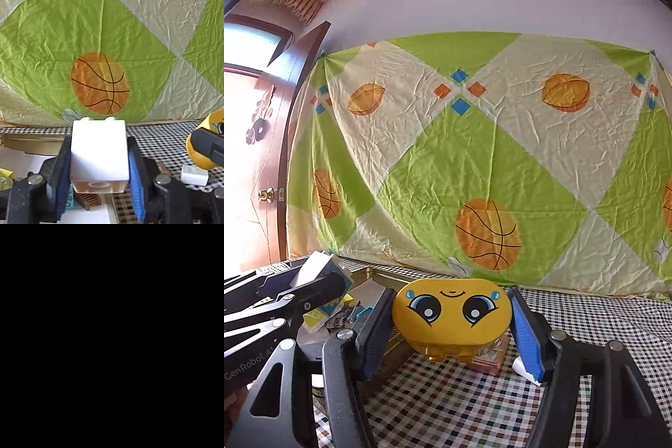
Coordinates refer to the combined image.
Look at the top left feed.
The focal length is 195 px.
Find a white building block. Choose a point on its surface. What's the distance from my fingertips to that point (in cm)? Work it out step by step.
Where the fingertips would meet: at (98, 144), depth ≈ 13.1 cm
White building block: at (99, 151), depth ≈ 10.2 cm
Ahead = object depth - fingertip depth = 10.2 - 13.1 = -2.9 cm
Right of the fingertips ≈ 0.0 cm
Down from the fingertips ≈ -0.3 cm
Distance = √(ahead² + right² + down²) = √((-2.9)² + 0.0² + (-0.3)²) = 2.9 cm
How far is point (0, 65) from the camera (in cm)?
43.5
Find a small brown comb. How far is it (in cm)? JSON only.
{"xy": [89, 201], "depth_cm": 22.3}
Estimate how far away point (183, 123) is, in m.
0.572
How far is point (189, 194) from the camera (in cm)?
6.5
